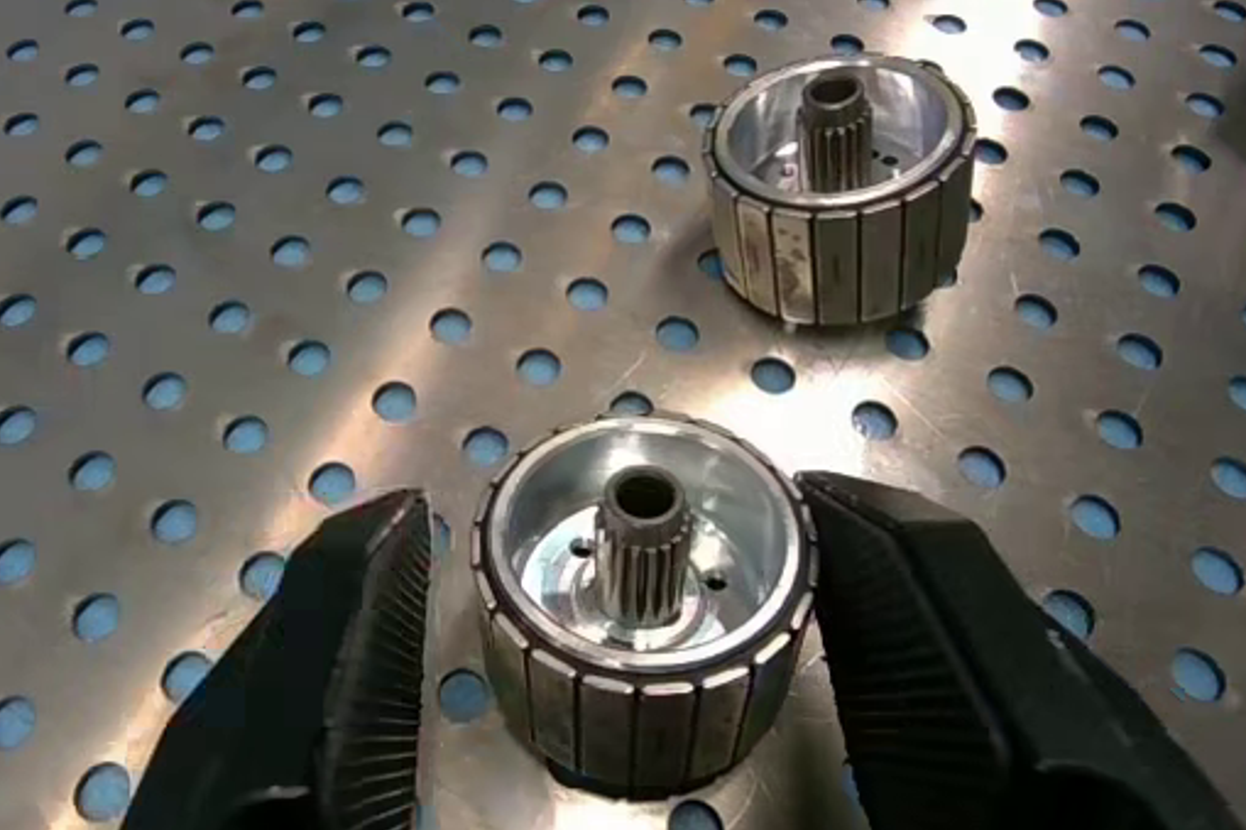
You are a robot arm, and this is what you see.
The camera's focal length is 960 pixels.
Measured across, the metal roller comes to 3.4 cm.
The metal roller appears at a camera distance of 9.8 cm.
